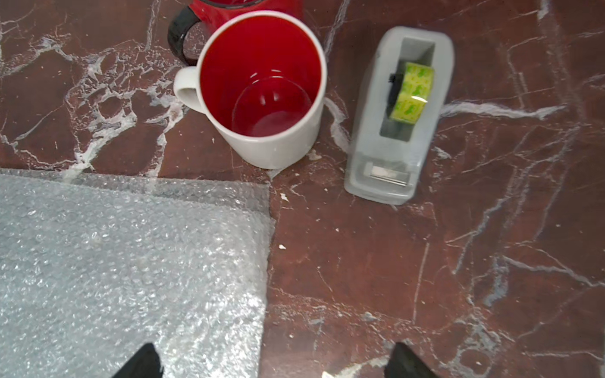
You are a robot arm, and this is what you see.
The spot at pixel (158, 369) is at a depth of 91 millimetres.
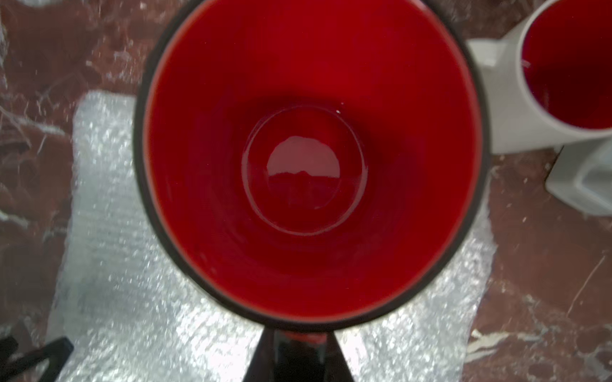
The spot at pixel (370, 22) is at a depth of 70 millimetres.
